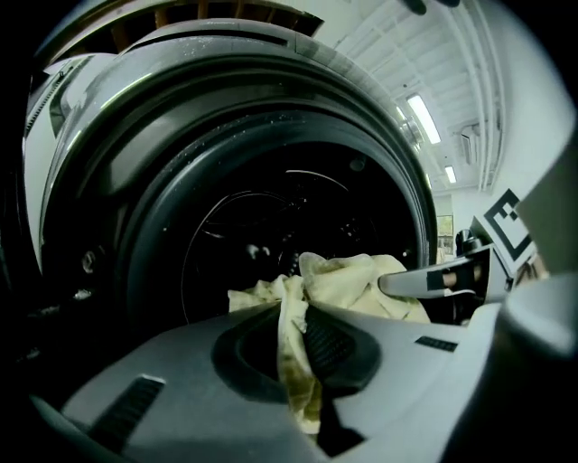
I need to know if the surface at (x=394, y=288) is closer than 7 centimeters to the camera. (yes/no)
no
